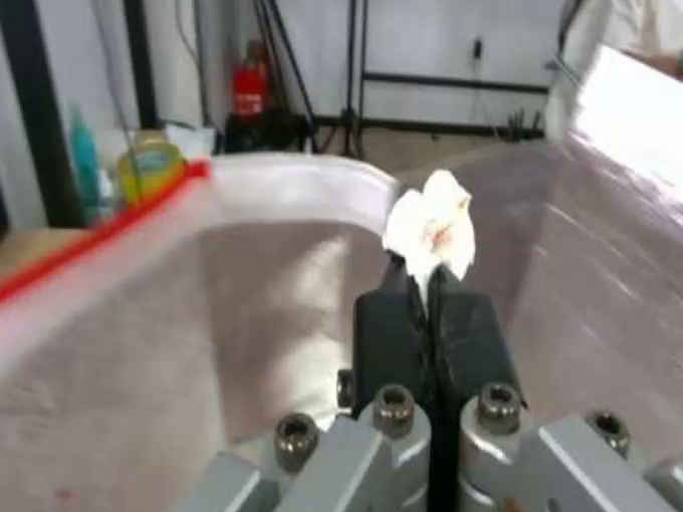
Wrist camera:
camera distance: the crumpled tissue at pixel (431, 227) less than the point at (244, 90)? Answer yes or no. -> yes
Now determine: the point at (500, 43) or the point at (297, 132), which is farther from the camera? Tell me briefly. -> The point at (500, 43), by depth.
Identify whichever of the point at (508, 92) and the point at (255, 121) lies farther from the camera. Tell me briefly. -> Probably the point at (508, 92).
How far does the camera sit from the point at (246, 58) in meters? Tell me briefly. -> Roughly 2.80 m.
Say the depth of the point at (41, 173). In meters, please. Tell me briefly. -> Looks like 0.82 m.
